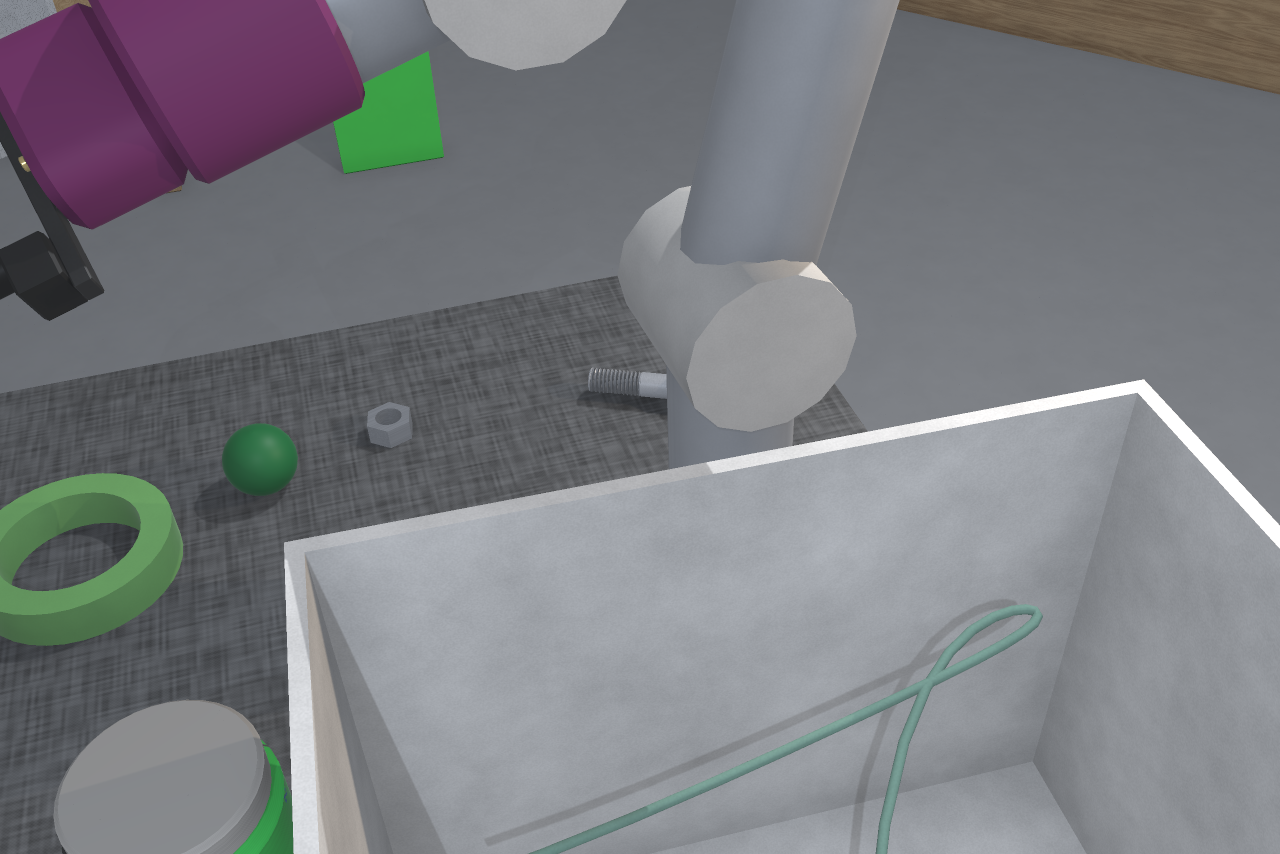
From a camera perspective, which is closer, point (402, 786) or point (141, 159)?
point (141, 159)

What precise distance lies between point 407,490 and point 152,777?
1.051 ft

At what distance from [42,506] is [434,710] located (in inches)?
14.53

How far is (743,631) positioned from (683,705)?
0.142 ft

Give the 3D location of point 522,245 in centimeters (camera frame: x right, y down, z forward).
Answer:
(-20.7, -32.0, 217.6)

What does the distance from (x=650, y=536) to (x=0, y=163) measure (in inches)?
98.52

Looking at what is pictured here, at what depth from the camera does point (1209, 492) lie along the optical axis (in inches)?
15.84

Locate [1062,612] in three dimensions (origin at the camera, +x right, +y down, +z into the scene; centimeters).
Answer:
(17.2, 7.6, 50.4)

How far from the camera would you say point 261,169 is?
7.967 feet

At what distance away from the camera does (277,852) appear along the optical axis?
0.436 metres

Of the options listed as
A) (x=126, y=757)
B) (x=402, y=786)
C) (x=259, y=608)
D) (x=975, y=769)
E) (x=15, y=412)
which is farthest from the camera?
(x=15, y=412)

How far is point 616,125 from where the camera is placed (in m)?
2.523

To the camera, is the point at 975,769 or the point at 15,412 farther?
the point at 15,412

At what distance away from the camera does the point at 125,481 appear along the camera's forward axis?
0.712 meters

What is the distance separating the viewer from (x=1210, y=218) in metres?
2.167

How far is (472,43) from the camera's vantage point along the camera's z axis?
1.347 feet

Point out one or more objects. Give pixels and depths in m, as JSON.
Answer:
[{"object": "nut", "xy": [389, 425], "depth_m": 0.760}]

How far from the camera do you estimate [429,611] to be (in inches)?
16.36
